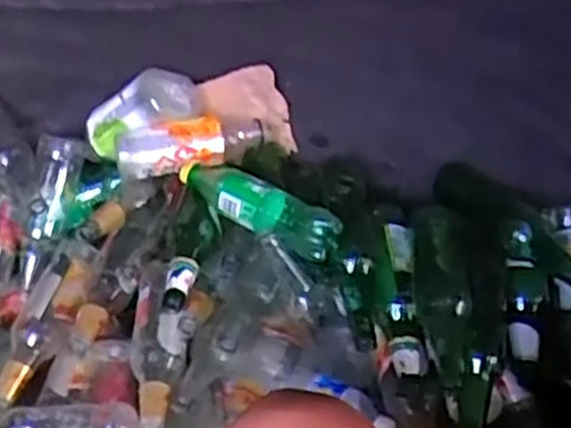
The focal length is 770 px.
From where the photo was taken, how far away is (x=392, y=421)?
942 millimetres

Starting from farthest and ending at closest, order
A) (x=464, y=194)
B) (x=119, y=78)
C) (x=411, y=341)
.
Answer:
(x=119, y=78) → (x=464, y=194) → (x=411, y=341)

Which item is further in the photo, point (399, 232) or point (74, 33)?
point (74, 33)

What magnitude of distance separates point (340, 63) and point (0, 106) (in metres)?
0.517

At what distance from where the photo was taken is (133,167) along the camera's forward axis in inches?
39.82

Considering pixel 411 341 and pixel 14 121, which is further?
pixel 14 121

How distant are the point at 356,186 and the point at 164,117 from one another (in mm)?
264

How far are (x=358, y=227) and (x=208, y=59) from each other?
12.41 inches

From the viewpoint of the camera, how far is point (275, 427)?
46.8cm

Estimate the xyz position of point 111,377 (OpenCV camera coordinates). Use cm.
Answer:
(-22.1, 20.8, 97.8)

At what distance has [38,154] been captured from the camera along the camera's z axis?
1.093 m

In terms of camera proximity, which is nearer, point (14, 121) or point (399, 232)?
point (399, 232)

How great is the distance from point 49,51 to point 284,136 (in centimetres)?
37.2

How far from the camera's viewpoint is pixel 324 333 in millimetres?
1022

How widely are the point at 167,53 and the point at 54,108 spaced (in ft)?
0.822

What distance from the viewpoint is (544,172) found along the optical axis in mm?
1026

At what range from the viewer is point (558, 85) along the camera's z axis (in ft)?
3.243

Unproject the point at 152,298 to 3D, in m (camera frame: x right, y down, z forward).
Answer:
(-0.182, 0.115, 1.051)

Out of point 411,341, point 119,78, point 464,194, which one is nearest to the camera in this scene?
point 411,341

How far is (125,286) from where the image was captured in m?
1.013

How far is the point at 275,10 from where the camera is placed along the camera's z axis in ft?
3.088

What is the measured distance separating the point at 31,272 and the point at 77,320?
12.6 centimetres

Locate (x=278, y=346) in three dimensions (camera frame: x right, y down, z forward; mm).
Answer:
(-9, 170, 999)
